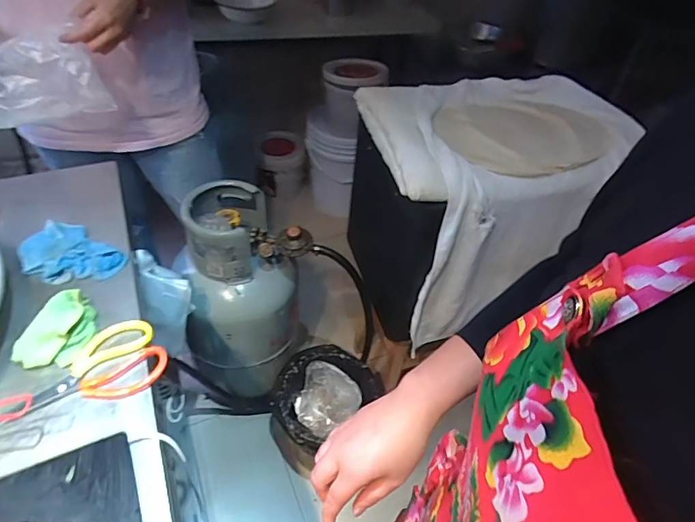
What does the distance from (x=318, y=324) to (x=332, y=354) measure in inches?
17.96

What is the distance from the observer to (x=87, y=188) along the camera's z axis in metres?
0.958

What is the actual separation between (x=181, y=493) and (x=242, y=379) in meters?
0.346

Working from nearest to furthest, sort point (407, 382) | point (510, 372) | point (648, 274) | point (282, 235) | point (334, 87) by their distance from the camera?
point (648, 274)
point (510, 372)
point (407, 382)
point (282, 235)
point (334, 87)

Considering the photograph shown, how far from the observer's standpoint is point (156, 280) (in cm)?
90.1

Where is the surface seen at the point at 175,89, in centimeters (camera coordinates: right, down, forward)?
(-37.2, -37.2, 99.8)

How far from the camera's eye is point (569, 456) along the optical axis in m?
0.212

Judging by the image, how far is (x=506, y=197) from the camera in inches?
31.57

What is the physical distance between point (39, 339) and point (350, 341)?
4.114 ft

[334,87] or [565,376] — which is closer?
[565,376]

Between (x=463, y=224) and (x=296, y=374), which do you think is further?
(x=296, y=374)

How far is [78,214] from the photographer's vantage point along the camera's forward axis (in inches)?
39.88

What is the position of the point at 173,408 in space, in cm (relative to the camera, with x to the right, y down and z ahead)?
(-44.6, 38.0, 118.2)

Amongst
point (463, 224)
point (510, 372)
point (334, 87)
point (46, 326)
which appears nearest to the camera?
point (510, 372)

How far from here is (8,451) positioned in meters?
0.523

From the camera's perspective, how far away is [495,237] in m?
0.845

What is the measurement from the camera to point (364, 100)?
0.964m

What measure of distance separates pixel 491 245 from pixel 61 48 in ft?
2.632

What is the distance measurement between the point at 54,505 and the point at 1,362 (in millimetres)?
224

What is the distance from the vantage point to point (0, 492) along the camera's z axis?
476 millimetres

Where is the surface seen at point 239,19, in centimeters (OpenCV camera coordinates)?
(-37.0, -82.4, 157.3)

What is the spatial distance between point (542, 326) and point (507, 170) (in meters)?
0.613

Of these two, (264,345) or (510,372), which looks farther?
(264,345)
